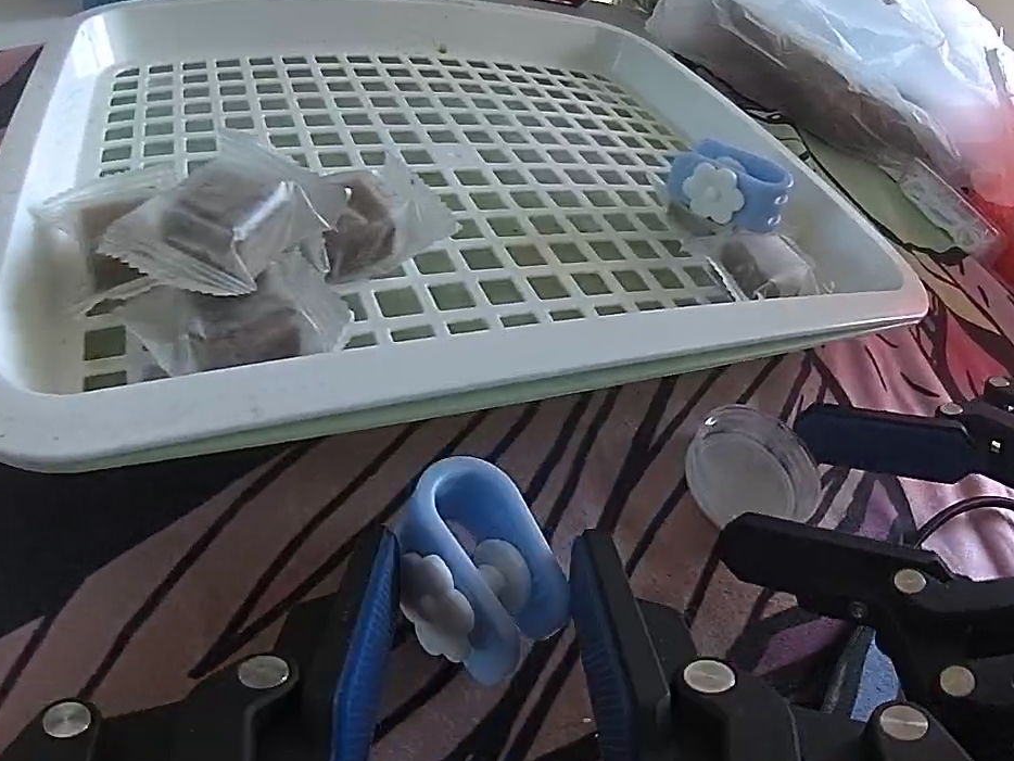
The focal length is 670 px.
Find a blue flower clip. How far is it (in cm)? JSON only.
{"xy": [476, 585], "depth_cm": 11.5}
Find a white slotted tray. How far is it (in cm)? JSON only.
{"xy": [367, 417], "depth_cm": 12.5}
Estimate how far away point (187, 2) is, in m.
0.255
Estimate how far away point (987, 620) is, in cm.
9.4
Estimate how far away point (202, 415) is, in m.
0.112
